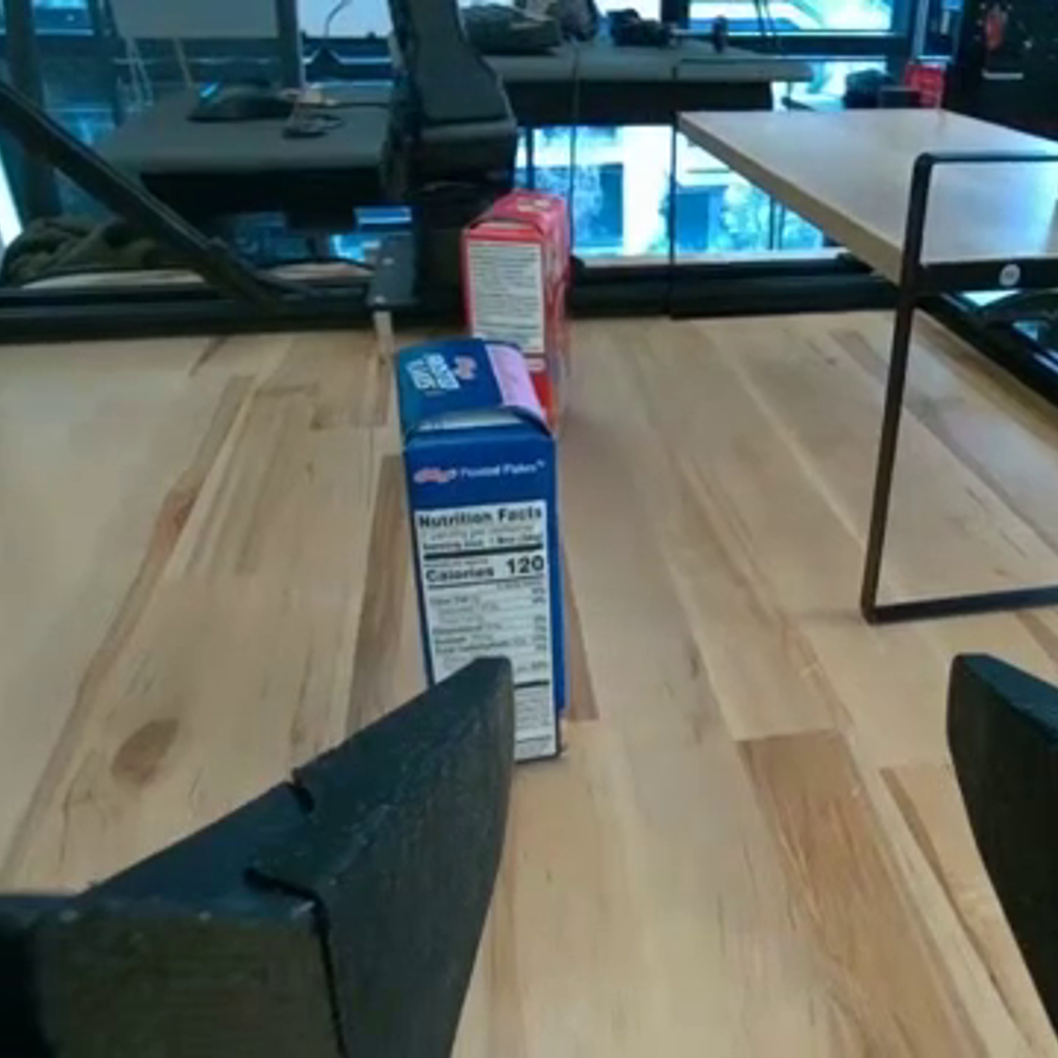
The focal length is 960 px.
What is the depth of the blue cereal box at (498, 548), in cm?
27.2
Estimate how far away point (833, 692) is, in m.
0.354
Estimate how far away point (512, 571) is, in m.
0.277
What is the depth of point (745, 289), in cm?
75.2
